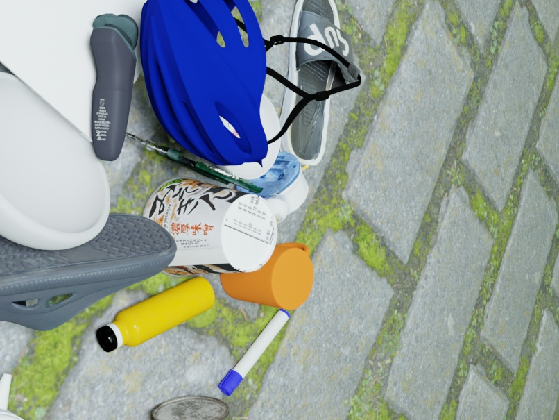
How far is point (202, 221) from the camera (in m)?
0.680
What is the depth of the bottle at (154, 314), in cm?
73.3
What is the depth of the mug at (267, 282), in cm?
83.3
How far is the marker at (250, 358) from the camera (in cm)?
86.6
